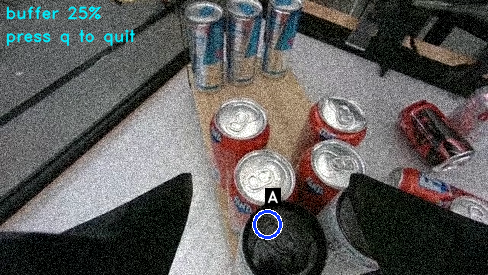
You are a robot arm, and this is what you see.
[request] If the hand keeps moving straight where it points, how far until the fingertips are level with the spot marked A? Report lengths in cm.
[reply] about 3.6 cm
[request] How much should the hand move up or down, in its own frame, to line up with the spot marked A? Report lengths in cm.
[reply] 5.2 cm down
